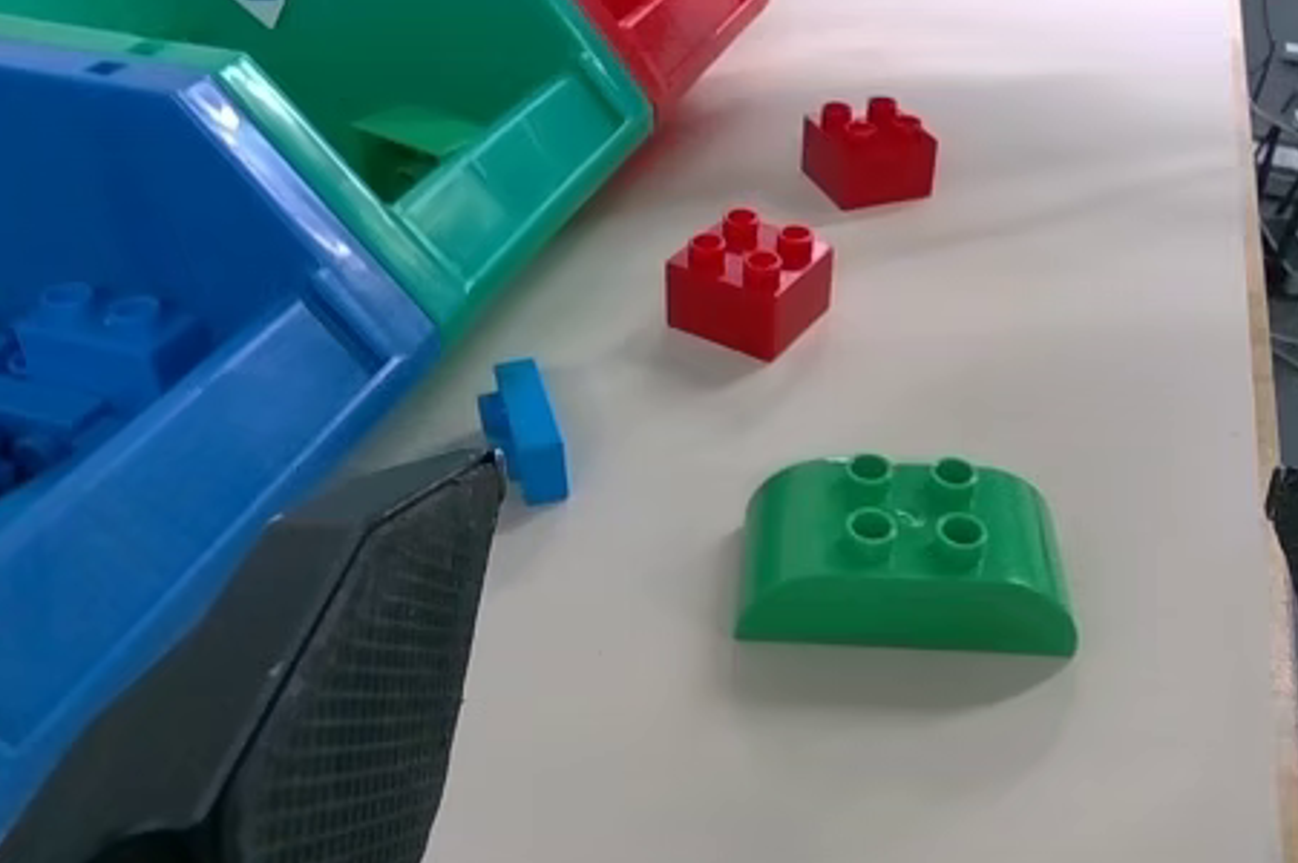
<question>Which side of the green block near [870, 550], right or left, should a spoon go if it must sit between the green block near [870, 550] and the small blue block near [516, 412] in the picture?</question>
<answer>left</answer>
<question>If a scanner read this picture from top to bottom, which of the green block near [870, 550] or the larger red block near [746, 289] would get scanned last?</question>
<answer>the green block</answer>
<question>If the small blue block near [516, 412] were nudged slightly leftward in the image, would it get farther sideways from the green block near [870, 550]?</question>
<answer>yes</answer>
